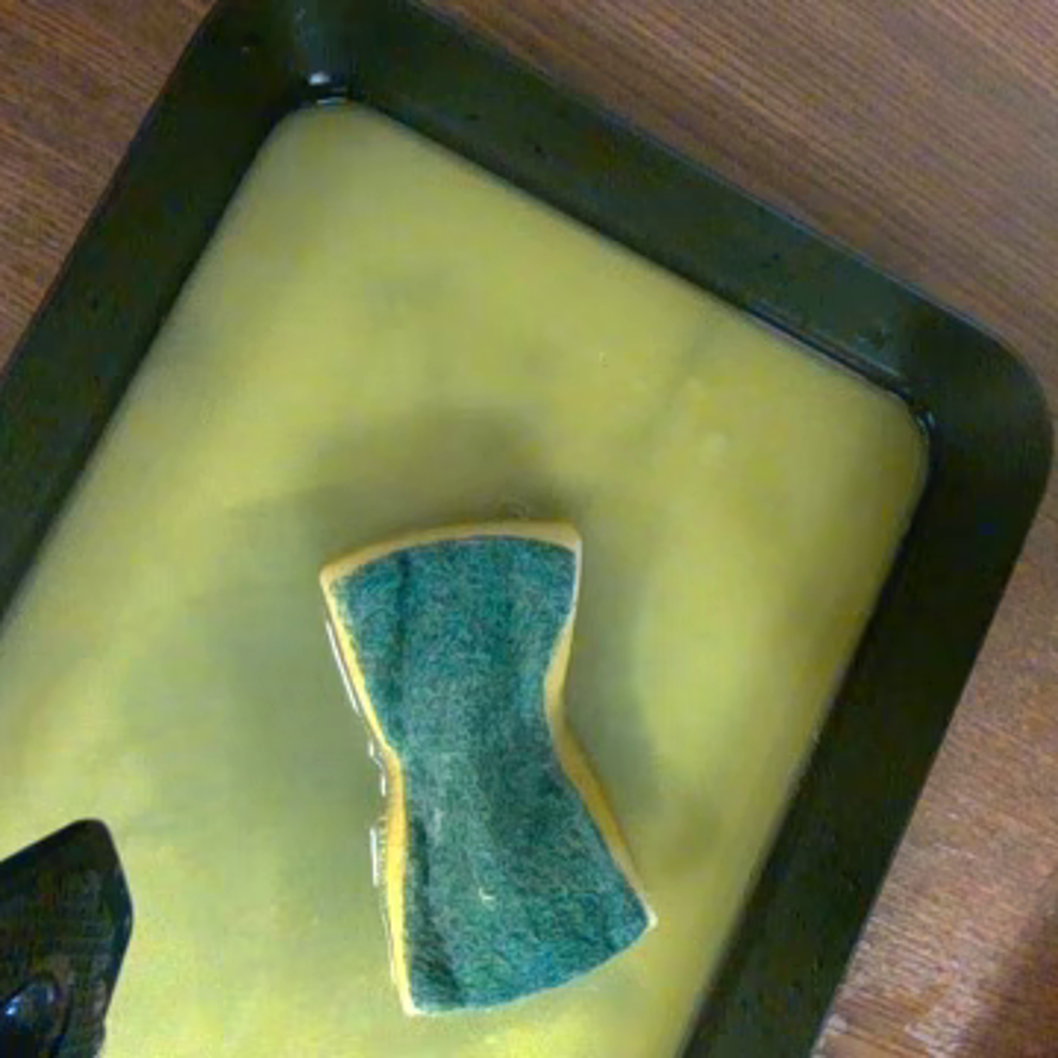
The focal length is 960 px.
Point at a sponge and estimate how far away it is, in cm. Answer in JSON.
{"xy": [518, 909], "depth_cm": 18.5}
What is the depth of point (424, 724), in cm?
18.5
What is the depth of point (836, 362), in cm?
23.3
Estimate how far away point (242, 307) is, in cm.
20.6
